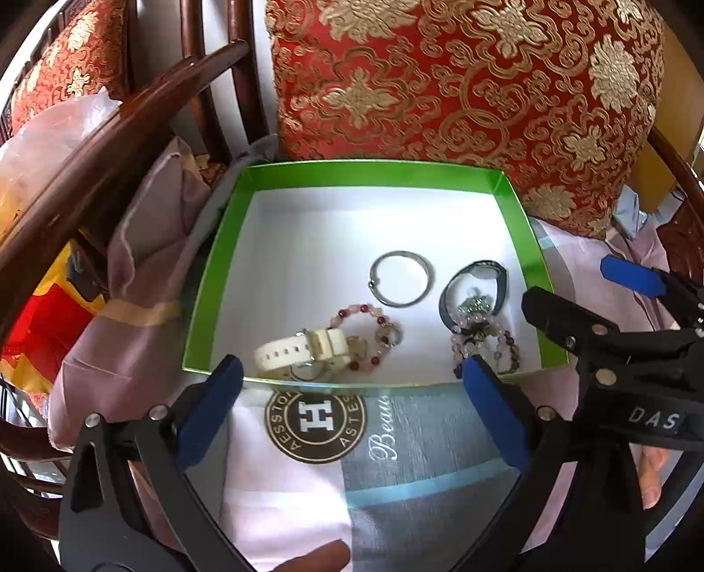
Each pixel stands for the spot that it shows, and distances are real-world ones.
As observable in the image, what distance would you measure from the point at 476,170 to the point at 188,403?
289 millimetres

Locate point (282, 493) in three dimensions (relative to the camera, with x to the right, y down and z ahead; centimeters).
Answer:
(-5.5, 16.9, 15.9)

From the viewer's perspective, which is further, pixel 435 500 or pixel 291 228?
pixel 291 228

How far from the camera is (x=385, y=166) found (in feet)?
0.81

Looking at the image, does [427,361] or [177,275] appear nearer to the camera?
[177,275]

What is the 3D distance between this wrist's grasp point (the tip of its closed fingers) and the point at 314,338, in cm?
4.9

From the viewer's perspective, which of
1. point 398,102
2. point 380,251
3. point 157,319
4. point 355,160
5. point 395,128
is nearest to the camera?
point 157,319

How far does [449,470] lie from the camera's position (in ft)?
0.55

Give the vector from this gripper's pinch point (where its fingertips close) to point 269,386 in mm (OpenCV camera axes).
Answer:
(-56, 39, 38)

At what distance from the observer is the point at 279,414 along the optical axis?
0.640 feet

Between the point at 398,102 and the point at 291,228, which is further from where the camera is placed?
the point at 291,228

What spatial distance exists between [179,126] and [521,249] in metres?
0.54

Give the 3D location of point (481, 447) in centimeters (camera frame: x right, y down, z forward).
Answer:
(10.9, 14.1, 17.5)

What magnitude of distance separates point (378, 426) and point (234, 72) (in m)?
0.45

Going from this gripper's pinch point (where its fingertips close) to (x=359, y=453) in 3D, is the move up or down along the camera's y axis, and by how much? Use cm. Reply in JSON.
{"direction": "down", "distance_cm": 10.3}

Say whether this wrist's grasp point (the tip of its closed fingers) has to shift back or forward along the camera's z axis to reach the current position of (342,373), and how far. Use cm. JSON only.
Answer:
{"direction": "forward", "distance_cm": 8.3}

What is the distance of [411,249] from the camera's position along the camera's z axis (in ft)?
0.90

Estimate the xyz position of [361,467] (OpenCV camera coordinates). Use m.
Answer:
(0.008, 0.148, 0.175)

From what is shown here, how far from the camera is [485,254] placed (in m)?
0.26

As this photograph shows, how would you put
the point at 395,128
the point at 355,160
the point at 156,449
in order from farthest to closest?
the point at 355,160
the point at 395,128
the point at 156,449

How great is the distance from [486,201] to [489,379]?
0.785ft

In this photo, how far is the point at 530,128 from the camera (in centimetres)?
17.1

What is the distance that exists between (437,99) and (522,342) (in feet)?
0.74

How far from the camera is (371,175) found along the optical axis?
256 millimetres

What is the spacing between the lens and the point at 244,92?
0.29 metres

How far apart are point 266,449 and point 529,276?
268 millimetres

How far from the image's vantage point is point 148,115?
0.445 ft
